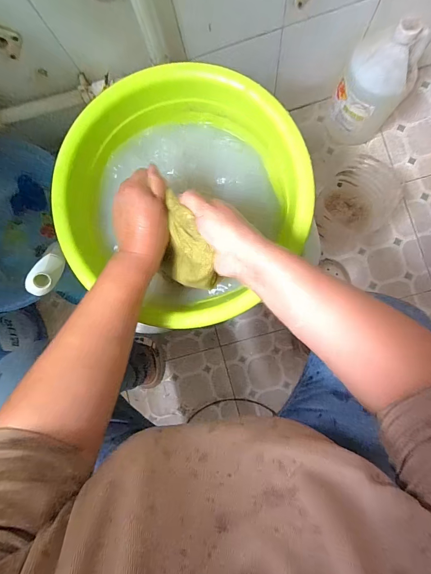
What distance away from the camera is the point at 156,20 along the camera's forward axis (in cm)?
47.3

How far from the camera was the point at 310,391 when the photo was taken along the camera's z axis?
1.369 feet

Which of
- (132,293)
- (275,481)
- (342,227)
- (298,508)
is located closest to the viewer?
(298,508)

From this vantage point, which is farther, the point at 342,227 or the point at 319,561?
the point at 342,227

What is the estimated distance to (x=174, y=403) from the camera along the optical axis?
86.3 centimetres

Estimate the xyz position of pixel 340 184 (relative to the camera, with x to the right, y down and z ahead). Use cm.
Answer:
(33.3, -27.3, 79.7)

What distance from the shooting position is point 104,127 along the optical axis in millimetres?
419

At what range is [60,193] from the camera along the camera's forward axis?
41.4 centimetres

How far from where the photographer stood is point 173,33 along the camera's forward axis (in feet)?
1.741

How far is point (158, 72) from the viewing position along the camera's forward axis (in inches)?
15.46

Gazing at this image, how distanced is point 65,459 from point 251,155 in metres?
0.438

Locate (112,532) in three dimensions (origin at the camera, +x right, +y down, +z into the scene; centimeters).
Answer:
(-6.9, 16.5, 20.6)

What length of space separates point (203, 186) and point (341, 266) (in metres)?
0.517

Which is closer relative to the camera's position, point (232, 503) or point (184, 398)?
point (232, 503)

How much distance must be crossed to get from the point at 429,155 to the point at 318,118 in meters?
0.323

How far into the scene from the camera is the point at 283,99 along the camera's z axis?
784mm

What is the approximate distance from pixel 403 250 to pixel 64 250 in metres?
0.819

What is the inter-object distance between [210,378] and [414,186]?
768 millimetres

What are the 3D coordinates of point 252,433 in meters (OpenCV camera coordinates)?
(0.034, 0.136, 0.283)

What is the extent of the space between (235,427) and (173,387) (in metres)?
0.606

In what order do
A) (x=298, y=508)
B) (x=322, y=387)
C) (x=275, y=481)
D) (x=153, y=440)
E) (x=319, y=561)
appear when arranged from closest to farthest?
(x=319, y=561)
(x=298, y=508)
(x=275, y=481)
(x=153, y=440)
(x=322, y=387)

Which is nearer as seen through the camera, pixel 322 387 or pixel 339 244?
pixel 322 387

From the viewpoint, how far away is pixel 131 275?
339 millimetres
